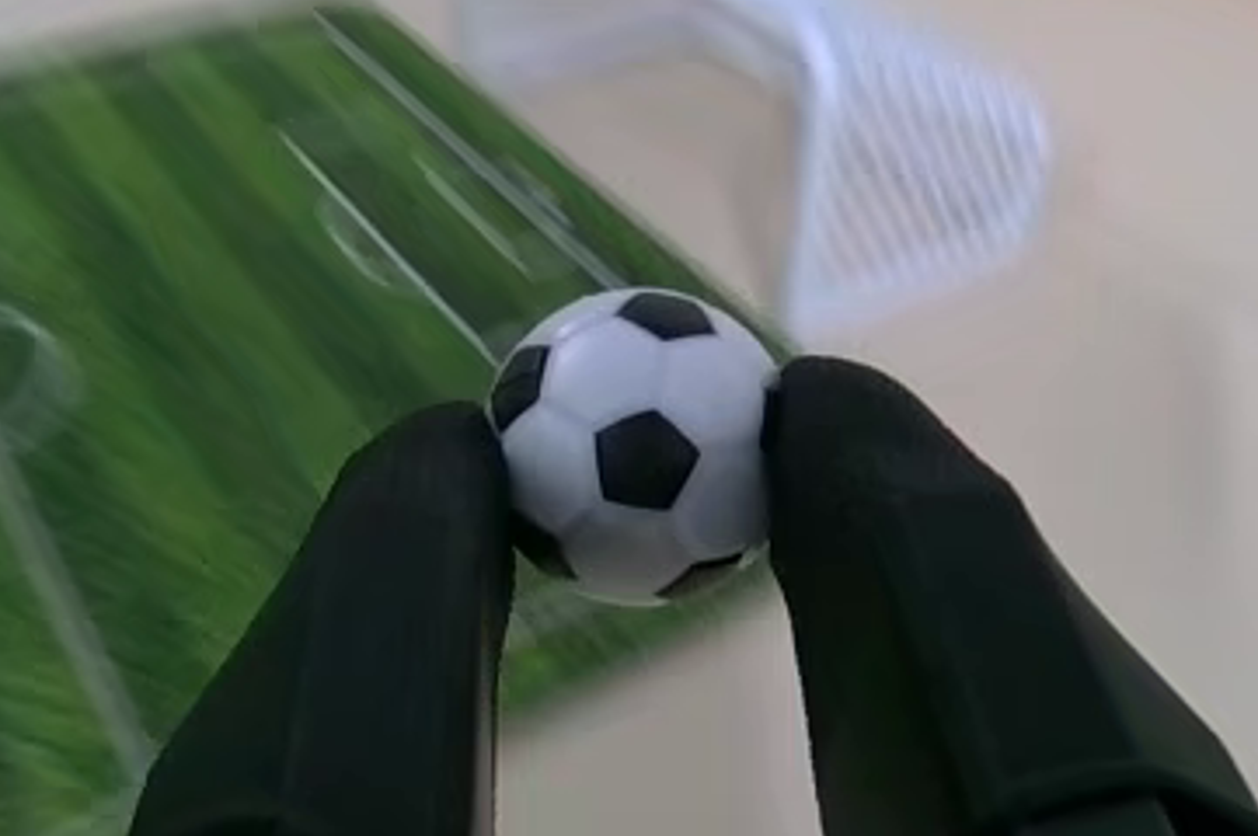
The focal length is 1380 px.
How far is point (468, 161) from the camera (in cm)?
28.8
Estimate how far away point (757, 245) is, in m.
0.270
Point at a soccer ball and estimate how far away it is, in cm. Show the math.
Position in the image: (629, 402)
Edges: (618, 600), (638, 290)
Span in pixels = sqrt((638 - 618)^2 + (600 - 290)^2) = 311 px
Actual span ≈ 2.2 cm
Depth = focal length * actual span / span in pixels = 1380 * 2.2 / 311 = 9.8 cm
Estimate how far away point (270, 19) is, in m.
0.338
